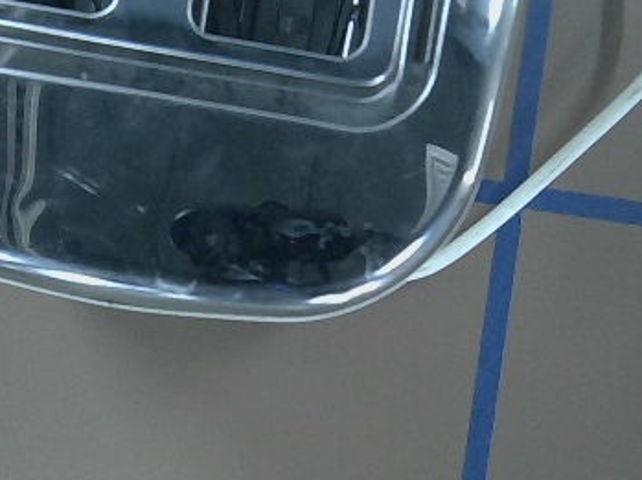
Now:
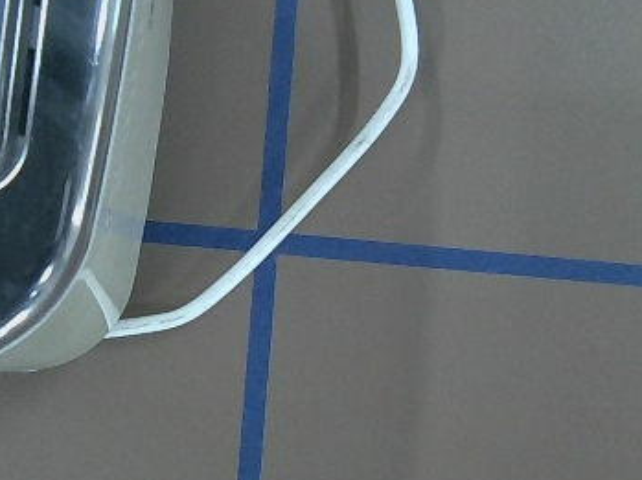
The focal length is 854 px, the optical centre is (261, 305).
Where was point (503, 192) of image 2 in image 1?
out of view
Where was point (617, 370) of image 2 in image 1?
out of view
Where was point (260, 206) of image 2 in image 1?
[507, 158]
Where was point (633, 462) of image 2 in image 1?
out of view
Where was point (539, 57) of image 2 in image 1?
out of view
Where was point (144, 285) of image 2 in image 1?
hidden
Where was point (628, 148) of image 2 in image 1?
out of view
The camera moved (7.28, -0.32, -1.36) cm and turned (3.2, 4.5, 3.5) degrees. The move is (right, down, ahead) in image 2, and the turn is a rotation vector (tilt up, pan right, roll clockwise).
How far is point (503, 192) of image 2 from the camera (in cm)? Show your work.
Same point in image 1: out of view, so can't triangulate
Depth ≈ 39.3 cm
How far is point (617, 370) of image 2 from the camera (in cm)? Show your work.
Same point in image 1: out of view, so can't triangulate
Depth ≈ 39.2 cm
